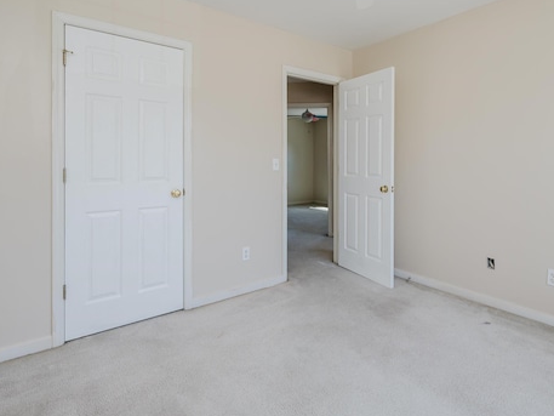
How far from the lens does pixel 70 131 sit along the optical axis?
2315 millimetres

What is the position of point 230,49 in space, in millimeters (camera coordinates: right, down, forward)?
(-391, -1375, 2977)

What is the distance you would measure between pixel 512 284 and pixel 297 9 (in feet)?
9.24

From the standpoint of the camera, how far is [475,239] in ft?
9.56

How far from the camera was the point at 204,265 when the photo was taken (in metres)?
2.97

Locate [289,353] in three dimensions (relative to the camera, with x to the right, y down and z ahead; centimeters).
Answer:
(8, 90, 219)

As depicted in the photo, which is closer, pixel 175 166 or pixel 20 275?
pixel 20 275

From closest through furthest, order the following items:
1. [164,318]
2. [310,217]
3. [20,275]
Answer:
[20,275] < [164,318] < [310,217]

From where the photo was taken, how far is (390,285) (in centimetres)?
324

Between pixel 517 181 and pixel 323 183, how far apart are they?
737 cm

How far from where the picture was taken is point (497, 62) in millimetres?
2654

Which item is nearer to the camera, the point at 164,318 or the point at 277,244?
the point at 164,318

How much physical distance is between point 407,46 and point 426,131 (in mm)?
868

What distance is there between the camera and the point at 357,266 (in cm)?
368

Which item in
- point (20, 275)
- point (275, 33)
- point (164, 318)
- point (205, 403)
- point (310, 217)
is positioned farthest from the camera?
point (310, 217)

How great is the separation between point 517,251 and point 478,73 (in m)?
1.49

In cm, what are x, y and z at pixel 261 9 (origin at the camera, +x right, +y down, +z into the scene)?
(-12, -165, 283)

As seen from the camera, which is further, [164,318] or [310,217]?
[310,217]

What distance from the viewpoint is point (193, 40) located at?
277 centimetres

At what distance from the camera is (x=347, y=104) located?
3.64 m

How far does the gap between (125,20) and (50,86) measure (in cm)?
71

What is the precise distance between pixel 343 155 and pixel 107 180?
7.64ft

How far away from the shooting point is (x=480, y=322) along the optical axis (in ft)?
8.35
